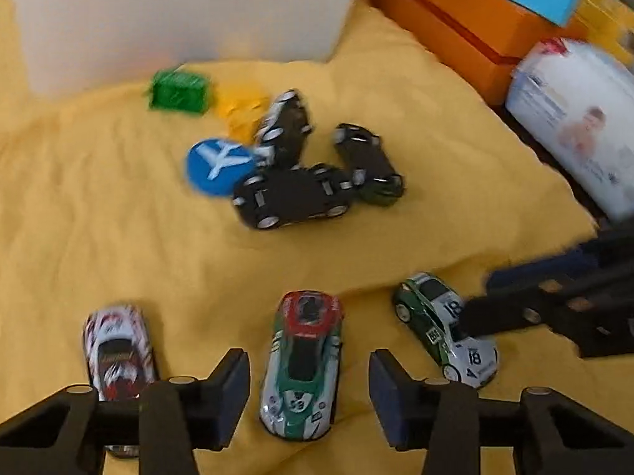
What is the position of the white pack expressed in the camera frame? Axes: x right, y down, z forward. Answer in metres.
(0.231, -0.099, 0.304)
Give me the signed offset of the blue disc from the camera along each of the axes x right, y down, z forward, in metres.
(-0.048, -0.050, 0.244)
